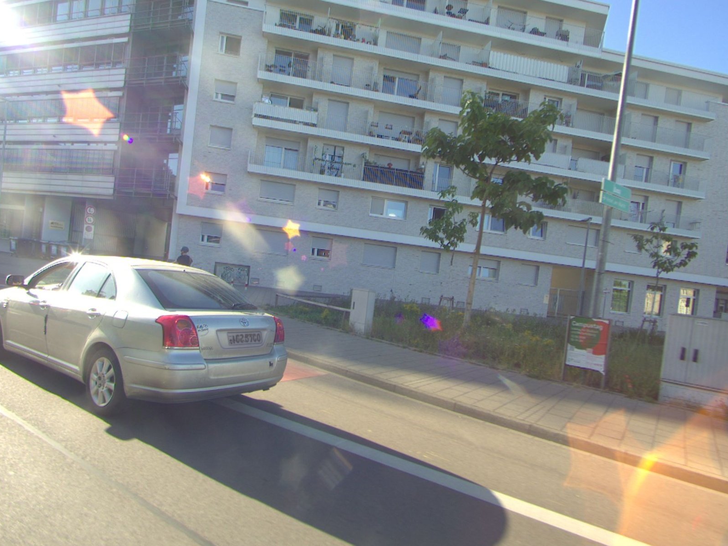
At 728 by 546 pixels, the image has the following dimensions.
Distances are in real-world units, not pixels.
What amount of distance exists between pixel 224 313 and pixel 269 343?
51 cm

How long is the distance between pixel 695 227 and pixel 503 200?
3098 cm

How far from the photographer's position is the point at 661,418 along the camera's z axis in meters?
6.57

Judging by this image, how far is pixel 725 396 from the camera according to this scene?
7.16 m

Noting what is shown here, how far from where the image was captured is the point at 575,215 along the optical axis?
104 feet

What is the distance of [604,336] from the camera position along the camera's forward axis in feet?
26.1

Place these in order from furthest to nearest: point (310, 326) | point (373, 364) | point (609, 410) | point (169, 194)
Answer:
1. point (169, 194)
2. point (310, 326)
3. point (373, 364)
4. point (609, 410)

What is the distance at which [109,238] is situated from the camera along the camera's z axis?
113 feet

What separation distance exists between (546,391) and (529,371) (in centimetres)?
135

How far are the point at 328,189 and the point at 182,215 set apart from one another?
30.6ft

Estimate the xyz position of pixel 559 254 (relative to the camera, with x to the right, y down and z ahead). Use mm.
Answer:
(13655, -1212, 32185)

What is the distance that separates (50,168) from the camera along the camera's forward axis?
29.5 m

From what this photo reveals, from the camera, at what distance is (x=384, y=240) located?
29588 mm

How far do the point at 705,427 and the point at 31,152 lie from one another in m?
37.9

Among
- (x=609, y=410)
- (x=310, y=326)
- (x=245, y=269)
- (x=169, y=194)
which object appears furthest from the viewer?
(x=245, y=269)

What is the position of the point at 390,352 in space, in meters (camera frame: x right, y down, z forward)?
(0.54, 1.61, 9.42)

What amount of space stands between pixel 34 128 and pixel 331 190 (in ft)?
69.4

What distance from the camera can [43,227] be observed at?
3132 centimetres

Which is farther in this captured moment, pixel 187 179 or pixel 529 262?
pixel 529 262

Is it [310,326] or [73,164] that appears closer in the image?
[310,326]

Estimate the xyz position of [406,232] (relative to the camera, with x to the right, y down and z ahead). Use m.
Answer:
(2.81, -2.55, 29.97)

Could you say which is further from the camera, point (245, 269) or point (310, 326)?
point (245, 269)

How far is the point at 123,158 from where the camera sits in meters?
28.2
